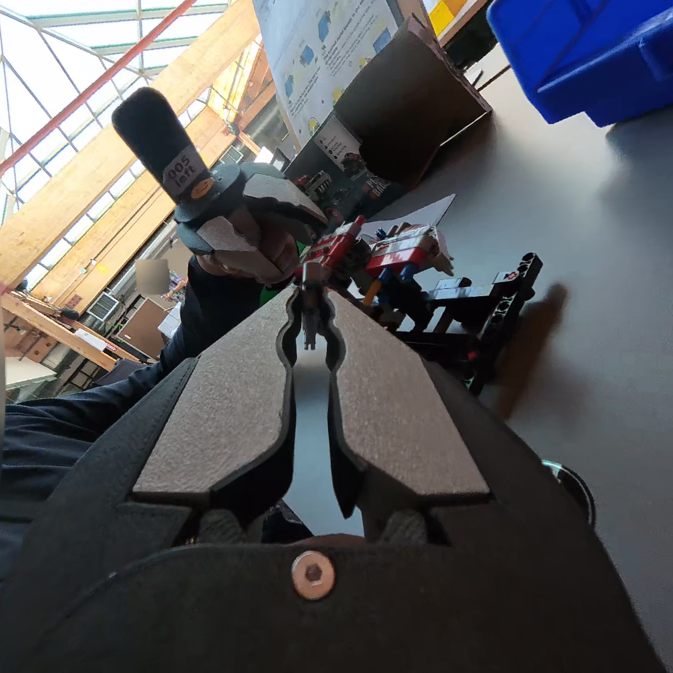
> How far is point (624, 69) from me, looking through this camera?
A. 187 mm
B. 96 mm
A.
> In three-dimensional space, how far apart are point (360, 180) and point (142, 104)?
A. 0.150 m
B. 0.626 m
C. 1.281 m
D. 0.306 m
D.
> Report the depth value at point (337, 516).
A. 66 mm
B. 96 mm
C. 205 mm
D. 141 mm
C.
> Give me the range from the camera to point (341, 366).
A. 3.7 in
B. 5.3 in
A.
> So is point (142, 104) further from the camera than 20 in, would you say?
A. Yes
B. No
B.
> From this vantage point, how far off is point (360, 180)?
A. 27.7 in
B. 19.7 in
B.
